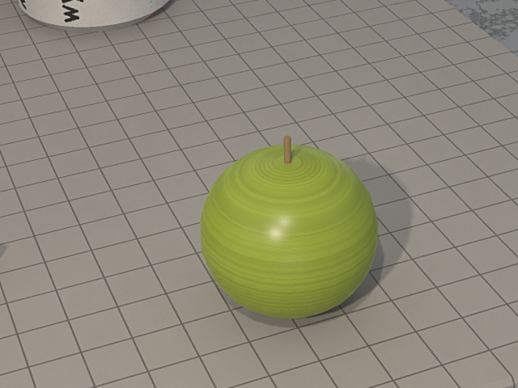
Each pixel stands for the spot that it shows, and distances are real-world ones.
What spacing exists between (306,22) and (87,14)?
0.387ft

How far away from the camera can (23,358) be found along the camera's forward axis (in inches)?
15.85

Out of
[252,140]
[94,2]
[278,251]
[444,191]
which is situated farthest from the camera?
[94,2]

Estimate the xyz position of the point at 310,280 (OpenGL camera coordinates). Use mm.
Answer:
(17, -29, -384)

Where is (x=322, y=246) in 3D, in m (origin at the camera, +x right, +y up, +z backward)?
(0.021, -0.018, -0.381)

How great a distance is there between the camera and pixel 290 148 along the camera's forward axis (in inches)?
15.34

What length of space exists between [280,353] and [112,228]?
0.10m

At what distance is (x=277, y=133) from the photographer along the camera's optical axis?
1.717ft

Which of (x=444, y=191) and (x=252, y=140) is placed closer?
(x=444, y=191)

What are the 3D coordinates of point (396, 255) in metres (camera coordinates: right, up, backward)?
(0.054, -0.024, -0.446)

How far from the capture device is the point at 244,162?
0.40 meters

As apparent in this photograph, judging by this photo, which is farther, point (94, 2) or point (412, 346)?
point (94, 2)

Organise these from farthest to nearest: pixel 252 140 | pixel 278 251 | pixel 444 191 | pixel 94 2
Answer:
pixel 94 2, pixel 252 140, pixel 444 191, pixel 278 251

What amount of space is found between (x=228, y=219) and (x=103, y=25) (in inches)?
9.96

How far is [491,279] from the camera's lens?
0.43m

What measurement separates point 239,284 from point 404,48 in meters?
0.24

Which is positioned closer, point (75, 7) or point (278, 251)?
point (278, 251)

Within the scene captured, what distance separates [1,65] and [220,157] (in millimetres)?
149

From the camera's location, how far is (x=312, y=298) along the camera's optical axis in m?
0.39

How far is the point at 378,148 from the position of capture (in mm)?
511

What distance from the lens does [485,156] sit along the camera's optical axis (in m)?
0.50

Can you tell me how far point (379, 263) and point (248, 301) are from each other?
69mm

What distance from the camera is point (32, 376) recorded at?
0.40 m
